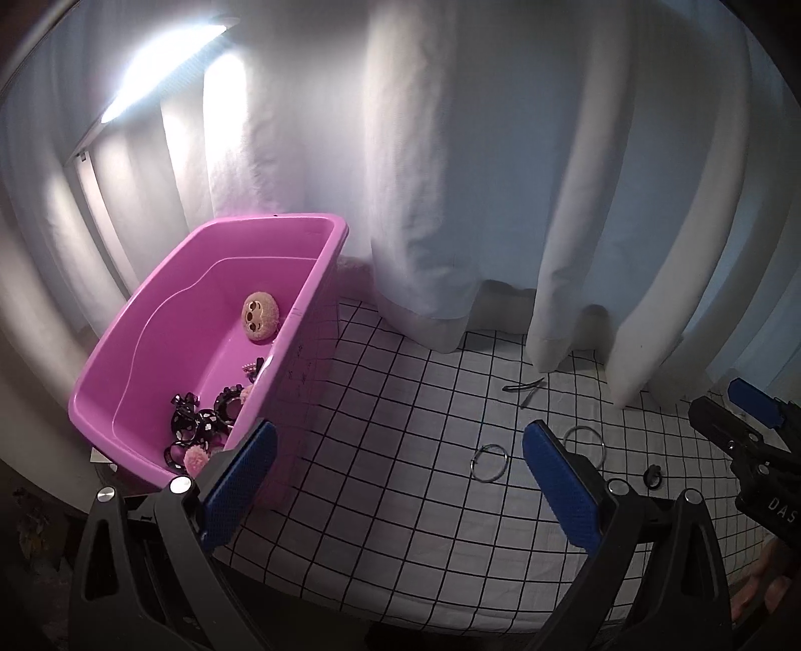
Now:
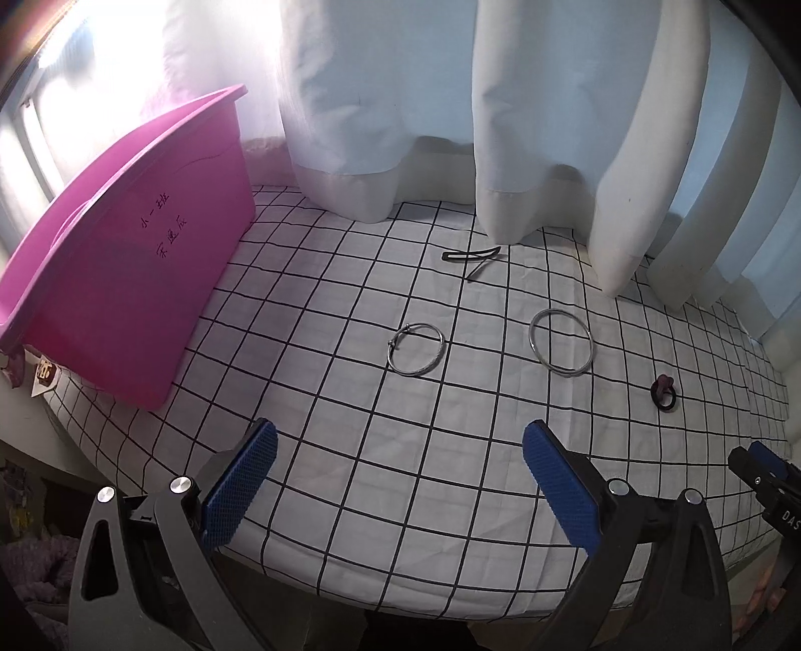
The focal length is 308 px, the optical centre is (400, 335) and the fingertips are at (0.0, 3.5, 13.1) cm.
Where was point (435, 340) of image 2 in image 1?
[501, 456]
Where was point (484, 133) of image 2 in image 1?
[546, 300]
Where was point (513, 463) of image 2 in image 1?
[551, 534]
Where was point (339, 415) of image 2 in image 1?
[441, 511]
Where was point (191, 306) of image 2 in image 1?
[300, 419]
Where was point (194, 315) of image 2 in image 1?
[304, 428]
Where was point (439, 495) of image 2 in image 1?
[506, 556]
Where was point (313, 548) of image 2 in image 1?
[427, 598]
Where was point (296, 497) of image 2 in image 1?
[414, 566]
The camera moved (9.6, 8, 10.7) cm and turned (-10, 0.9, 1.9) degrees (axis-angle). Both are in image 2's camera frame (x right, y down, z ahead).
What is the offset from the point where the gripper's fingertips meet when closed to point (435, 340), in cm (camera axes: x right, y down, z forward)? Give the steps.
In image 1: (501, 456)
Lens distortion: too large to triangulate
Depth by eye ≈ 27.1 cm
Right of the camera = (x - centre x) * depth / focal length = (435 - 400) * 27.1 / 308 = 3.1 cm
Down from the camera = (y - centre y) * depth / focal length = (340 - 335) * 27.1 / 308 = 0.4 cm
Offset = (right, down, depth) - fingertips = (3.1, 0.4, 27.1) - (0.0, 3.5, 13.1) = (3.1, -3.1, 14.0) cm
Between the fingers? no
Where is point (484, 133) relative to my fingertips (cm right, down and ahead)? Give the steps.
In image 1: (546, 300)
Lens distortion: too large to triangulate
Depth by eye ≈ 24.0 cm
Right of the camera ≈ 8.0 cm
Down from the camera ≈ -19.2 cm
Offset = (right, down, depth) - fingertips = (8.0, -19.2, 24.0) - (0.0, 3.5, 13.1) = (8.0, -22.7, 10.9) cm
Between the fingers? no
